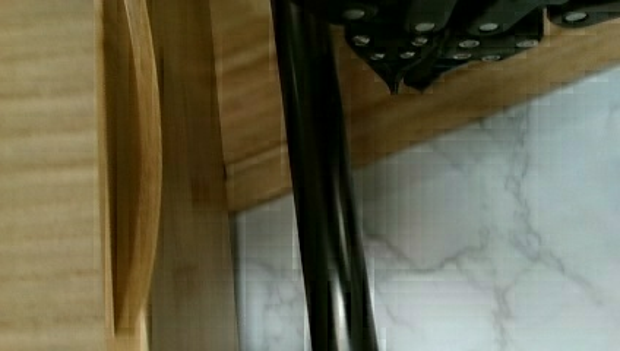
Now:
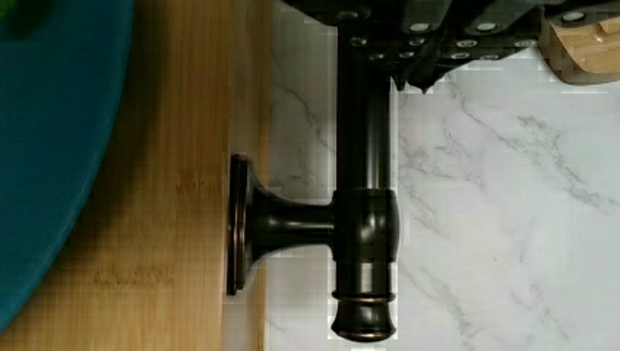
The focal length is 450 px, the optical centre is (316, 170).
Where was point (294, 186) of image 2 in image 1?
out of view
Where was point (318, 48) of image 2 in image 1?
out of view
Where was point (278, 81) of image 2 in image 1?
out of view
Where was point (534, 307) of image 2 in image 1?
out of view
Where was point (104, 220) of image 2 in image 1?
out of view
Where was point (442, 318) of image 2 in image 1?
out of view
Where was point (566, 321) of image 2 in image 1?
out of view
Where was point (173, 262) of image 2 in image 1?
out of view
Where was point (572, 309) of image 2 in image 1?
out of view
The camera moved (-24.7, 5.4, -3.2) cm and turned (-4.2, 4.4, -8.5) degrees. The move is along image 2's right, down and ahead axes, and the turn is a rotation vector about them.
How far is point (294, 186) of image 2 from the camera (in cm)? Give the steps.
In image 1: out of view, so can't triangulate
Depth ~ 25.5 cm
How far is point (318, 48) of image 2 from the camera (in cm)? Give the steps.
In image 1: out of view, so can't triangulate
Depth ~ 26.3 cm
